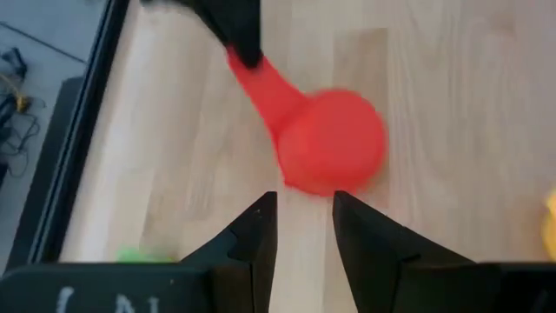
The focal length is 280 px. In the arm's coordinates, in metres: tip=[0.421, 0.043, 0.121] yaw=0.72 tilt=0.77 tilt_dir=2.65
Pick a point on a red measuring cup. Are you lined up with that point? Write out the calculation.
Red measuring cup: pixel (323, 123)
Where the gripper would land if it went straight down: (345, 235)
Error right in the picture ≈ -0.002 m
Error up in the picture ≈ 0.071 m
Picture right, in the arm's axes = (cos(yaw), sin(yaw)) = (cos(0.72), sin(0.72)) = (0.752, 0.659)
Picture up, in the arm's axes = (-sin(yaw), cos(yaw)) = (-0.659, 0.752)
Move = error right × picture right + error up × picture up = -0.002 × (0.752, 0.659) + 0.071 × (-0.659, 0.752) = (-0.048, 0.052) m
Target = tip + move = (0.421, 0.043) + (-0.048, 0.052) = (0.373, 0.095) m
Length of the move = √((-0.048)² + 0.052²) = 0.071 m
Lined up (within 0.02 m)? 0.071 ≥ 0.02, so no
